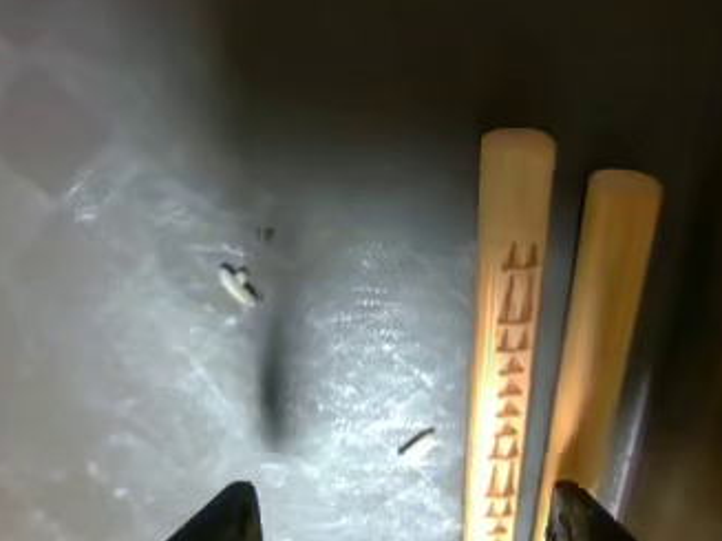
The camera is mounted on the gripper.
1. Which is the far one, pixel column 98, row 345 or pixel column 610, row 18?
Pixel column 98, row 345
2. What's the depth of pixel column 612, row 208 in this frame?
7.8 centimeters
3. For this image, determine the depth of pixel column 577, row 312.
8.3 centimeters
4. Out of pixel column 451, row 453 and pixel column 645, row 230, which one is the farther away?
Pixel column 451, row 453
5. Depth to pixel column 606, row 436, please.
9.1 centimeters
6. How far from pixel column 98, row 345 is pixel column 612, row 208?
6.7 centimeters
